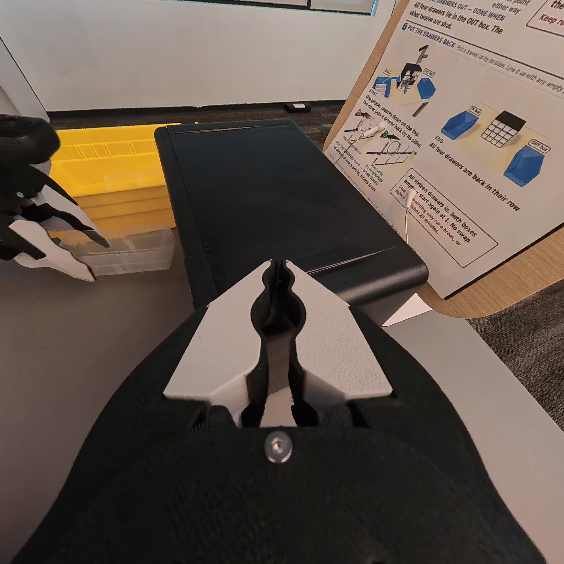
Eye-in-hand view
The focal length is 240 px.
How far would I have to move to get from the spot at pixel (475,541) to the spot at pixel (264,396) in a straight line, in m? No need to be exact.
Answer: Roughly 0.27 meters in a straight line.
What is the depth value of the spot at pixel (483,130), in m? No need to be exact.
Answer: It's roughly 0.22 meters from the lens.
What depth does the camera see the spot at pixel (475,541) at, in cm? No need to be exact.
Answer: Its depth is about 4 centimeters.
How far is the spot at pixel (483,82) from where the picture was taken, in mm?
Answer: The depth is 216 millimeters.
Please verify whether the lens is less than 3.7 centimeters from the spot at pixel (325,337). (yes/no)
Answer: no
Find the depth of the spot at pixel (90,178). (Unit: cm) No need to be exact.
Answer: Approximately 51 centimeters.
